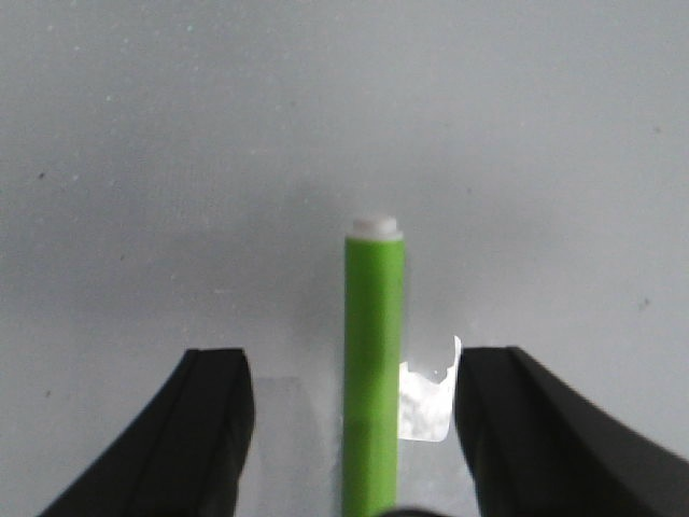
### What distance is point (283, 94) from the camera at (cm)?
14.5 cm

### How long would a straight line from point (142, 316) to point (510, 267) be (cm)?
10.6 cm

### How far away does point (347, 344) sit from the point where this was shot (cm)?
15.1 cm

